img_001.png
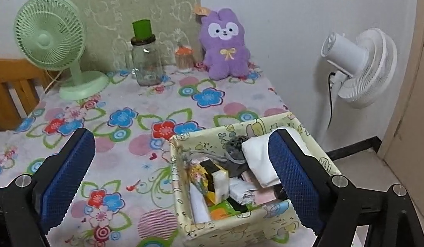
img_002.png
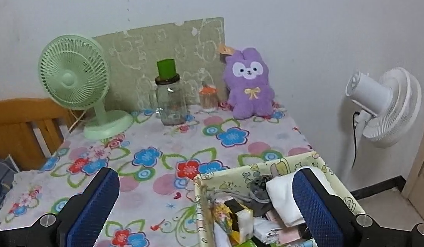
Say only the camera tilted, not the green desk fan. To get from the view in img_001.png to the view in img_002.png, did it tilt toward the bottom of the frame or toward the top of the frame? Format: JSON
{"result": "toward the top of the frame"}

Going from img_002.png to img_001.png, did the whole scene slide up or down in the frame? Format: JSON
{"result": "up"}

